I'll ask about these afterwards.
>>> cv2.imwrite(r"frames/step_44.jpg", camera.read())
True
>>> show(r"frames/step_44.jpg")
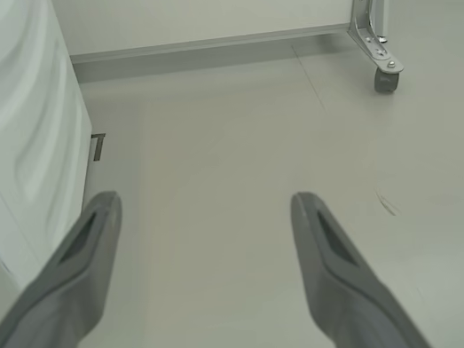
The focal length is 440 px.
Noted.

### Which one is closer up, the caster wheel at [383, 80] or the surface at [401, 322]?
The surface at [401, 322].

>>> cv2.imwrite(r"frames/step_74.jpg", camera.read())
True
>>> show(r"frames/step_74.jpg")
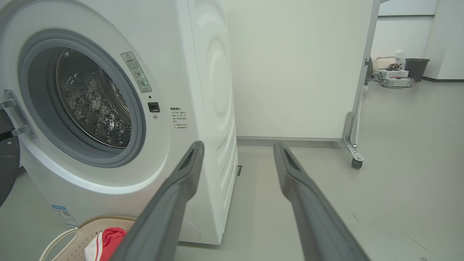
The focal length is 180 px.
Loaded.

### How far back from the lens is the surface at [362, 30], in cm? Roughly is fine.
About 69 centimeters.

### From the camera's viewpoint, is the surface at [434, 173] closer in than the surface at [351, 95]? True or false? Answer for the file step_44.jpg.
True.

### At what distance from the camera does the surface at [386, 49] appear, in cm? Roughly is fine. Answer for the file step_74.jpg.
About 278 centimeters.

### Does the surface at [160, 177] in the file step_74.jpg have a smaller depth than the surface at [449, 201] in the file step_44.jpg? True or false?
True.

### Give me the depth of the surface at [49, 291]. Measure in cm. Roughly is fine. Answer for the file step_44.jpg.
About 8 centimeters.

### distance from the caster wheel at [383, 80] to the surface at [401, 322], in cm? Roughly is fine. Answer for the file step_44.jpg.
About 81 centimeters.

